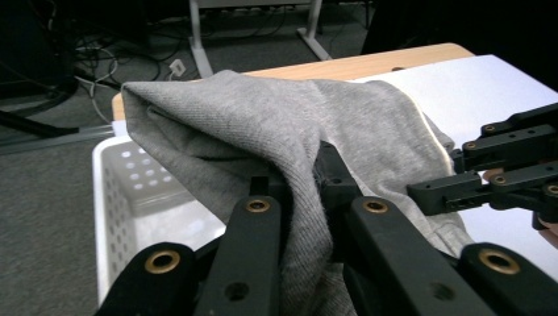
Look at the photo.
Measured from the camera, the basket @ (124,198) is 1.0 ft away.
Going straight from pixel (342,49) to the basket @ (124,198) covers 6.6 ft.
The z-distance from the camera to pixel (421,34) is 4.2 ft.
